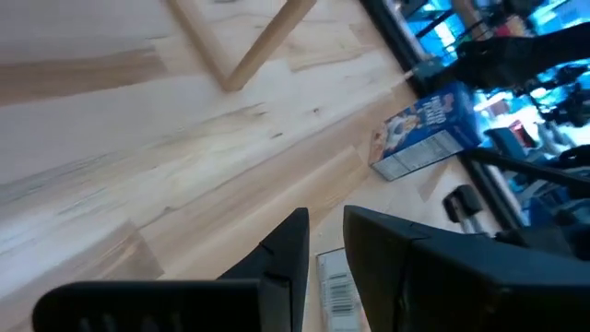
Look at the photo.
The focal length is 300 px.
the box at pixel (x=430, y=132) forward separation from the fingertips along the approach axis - 23 centimeters.
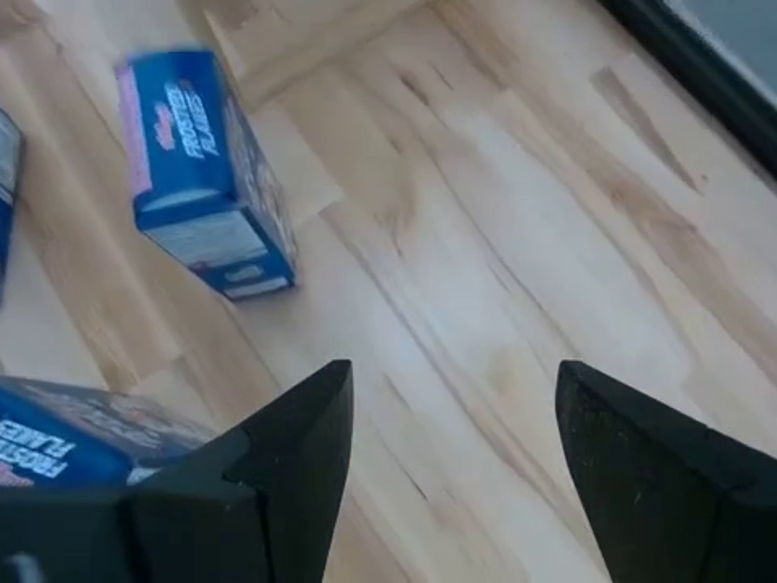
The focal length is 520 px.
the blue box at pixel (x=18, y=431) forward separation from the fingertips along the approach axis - 5 centimeters.
